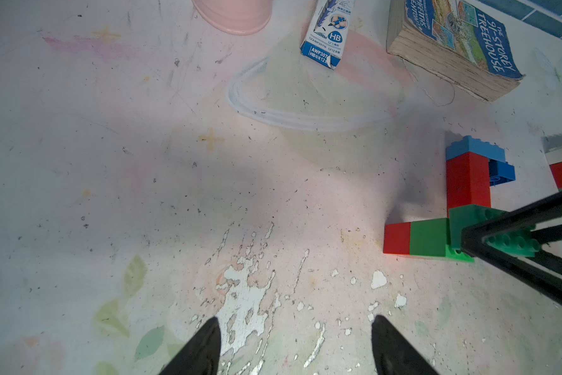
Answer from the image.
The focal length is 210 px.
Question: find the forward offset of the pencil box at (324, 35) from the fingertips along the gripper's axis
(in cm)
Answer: 25.6

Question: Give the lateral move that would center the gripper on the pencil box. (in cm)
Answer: right by 3.5

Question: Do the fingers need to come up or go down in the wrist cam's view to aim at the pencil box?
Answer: up

